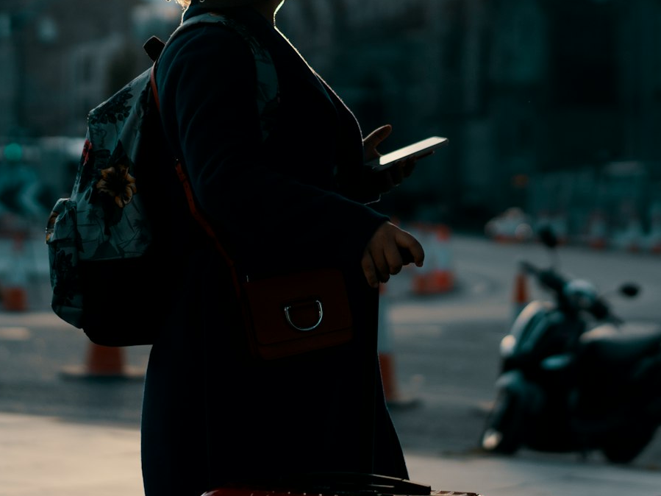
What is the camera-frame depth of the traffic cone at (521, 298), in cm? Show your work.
Edges: (518, 269), (518, 315)
Real size across the line of sight: about 32.2 cm
Apparent size = 315 - 269 = 46 px
Focal length: about 1700 px
Depth = focal length * real size / apparent size = 1700 * 32.2 / 46 = 1190.0 cm
